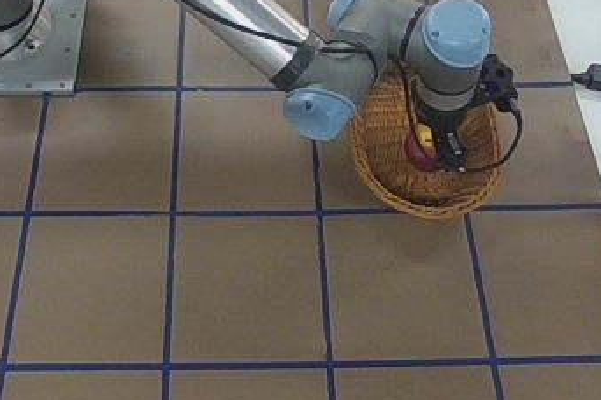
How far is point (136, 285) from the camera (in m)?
1.008
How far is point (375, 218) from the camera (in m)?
1.058
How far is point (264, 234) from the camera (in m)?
1.048
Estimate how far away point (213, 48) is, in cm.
122.9
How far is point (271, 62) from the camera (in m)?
0.739
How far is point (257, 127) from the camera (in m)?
1.144
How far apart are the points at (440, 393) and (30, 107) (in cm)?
81.5
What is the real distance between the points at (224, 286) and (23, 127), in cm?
45.8
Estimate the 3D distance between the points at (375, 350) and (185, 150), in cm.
44.3
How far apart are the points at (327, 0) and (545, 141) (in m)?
0.475
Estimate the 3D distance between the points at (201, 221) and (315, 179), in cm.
20.5
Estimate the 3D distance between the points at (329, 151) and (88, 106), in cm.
43.7
